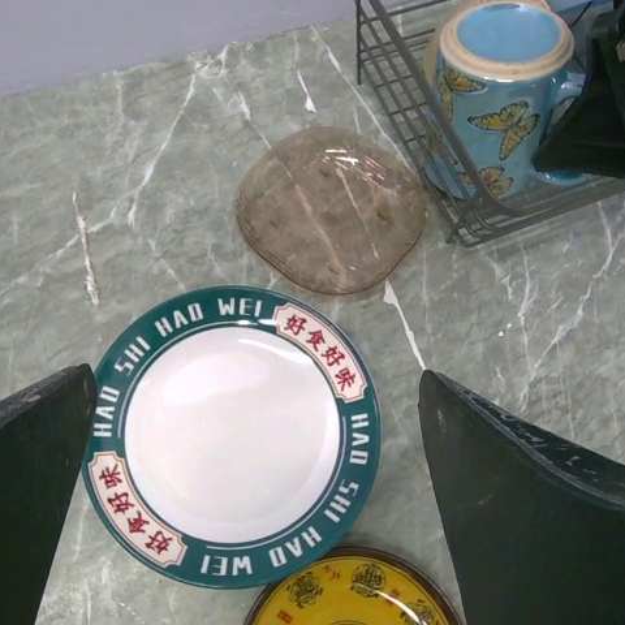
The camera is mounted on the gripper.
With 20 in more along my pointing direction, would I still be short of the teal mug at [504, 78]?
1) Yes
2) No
2
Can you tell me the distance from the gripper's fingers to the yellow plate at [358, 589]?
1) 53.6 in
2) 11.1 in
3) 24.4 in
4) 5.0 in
2
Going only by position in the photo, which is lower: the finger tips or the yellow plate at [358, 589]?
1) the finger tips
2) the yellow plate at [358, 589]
2
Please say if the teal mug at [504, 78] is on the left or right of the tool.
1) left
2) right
2
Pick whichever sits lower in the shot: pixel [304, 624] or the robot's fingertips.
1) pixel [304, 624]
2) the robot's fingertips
1
